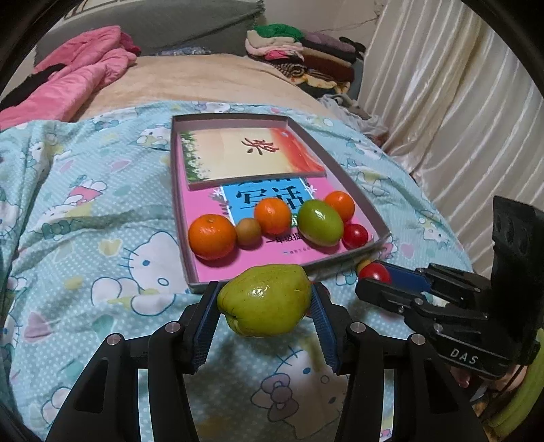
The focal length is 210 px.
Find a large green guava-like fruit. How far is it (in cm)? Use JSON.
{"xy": [264, 301], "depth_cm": 9.2}
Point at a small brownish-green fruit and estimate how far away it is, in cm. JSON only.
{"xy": [248, 232], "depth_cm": 19.0}
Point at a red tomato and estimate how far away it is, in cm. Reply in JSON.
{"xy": [355, 235], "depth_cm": 21.4}
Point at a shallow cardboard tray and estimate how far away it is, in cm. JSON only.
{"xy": [354, 184], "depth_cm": 26.8}
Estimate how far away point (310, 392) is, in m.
0.13
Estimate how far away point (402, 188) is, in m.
0.34
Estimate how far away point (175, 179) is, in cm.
21.8
